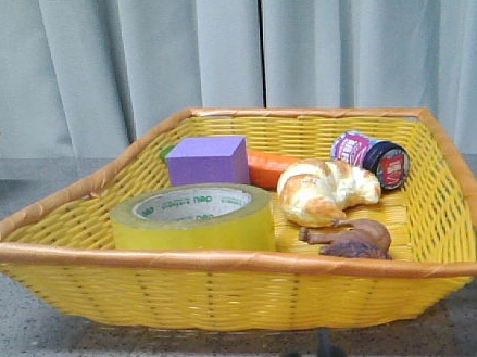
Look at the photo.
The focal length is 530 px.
Quick check: is the croissant located at (315, 189) less than 4.8 centimeters wide? No
If you start at the croissant located at (315, 189) and move toward the yellow basket located at (253, 295) in the picture, do you go down or up? Down
Pick the croissant located at (315, 189) as your reference: is the tape located at (243, 216) to the left or to the right in the frame? Left
To get to the croissant located at (315, 189), which way along the depth axis does the yellow basket located at (253, 295) move, closer to the camera or farther from it? Farther
If the brown toy animal located at (368, 240) stays put, which way does the yellow basket located at (253, 295) go to reach it, right or left? Right
